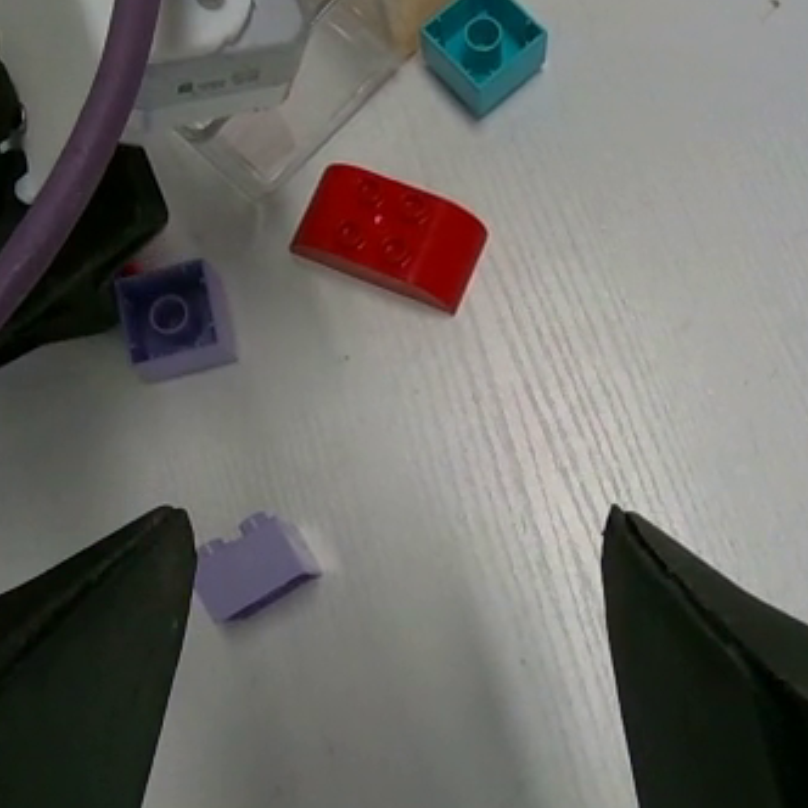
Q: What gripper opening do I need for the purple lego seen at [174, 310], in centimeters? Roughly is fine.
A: My estimate is 3 cm.
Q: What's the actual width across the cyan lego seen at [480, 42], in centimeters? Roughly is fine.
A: Close to 4 cm.
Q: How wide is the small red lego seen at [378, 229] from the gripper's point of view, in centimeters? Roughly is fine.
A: 3 cm
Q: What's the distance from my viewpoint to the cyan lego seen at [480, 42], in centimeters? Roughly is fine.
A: Depth: 34 cm.
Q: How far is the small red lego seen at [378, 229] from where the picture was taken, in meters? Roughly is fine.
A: I'd estimate 0.32 m.
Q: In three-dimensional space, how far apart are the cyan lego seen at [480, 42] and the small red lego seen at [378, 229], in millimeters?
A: About 80 mm, straight-line.
